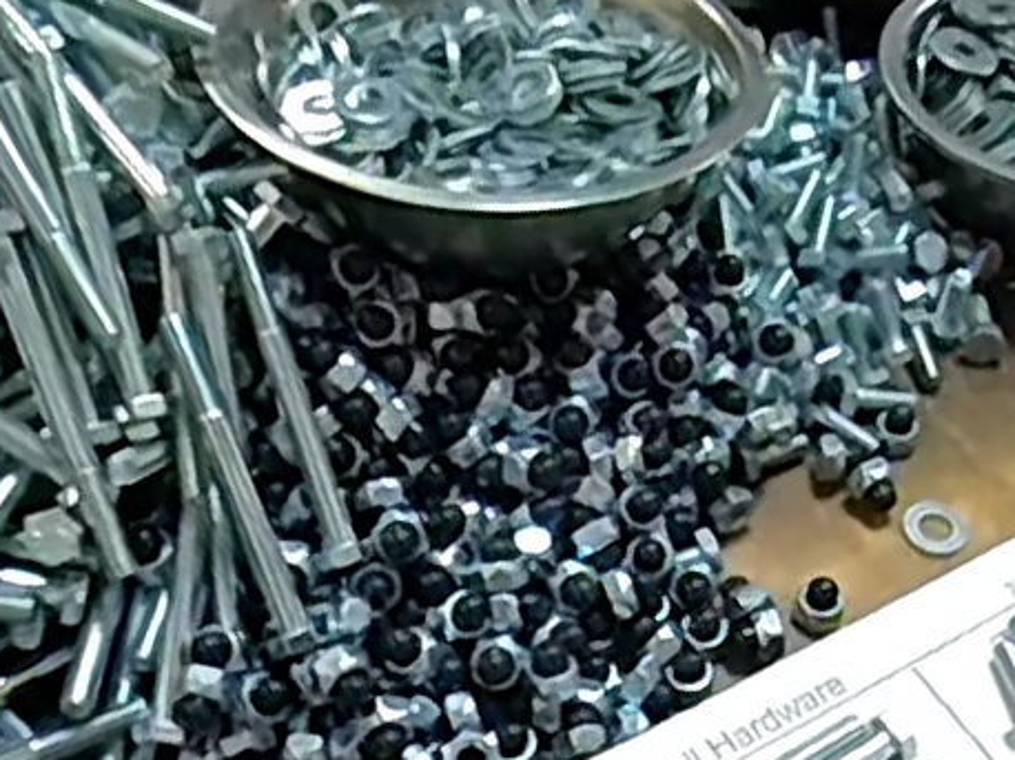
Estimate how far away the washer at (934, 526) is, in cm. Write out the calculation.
Endpoints: (900, 529), (968, 529)
Real size ~ 2.4 cm
Size in pixels = 968 - 900 = 68 px
Focal length ~ 1380 px
Distance = focal length * real size / size in pixels = 1380 * 2.4 / 68 = 48.7 cm
